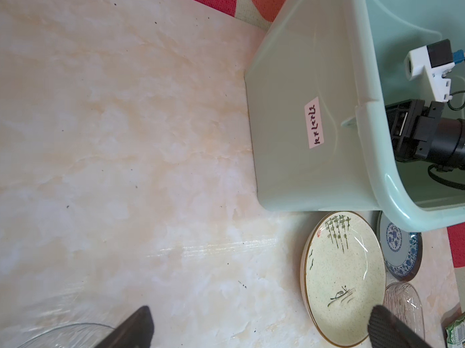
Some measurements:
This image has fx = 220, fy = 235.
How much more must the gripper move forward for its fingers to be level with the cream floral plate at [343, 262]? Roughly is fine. The cream floral plate: 8 inches.
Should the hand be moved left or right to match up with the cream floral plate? Right, as far as I can tell.
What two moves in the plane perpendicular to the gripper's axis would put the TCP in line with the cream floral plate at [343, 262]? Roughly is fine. To center the cream floral plate at [343, 262] on the tool axis, the gripper moves 5 inches right and 7 inches down.
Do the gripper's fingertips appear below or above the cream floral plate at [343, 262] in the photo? In the photo, the gripper's fingertips are below the cream floral plate at [343, 262].
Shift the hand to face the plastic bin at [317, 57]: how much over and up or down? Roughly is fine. 2 inches right and 4 inches up should do it.
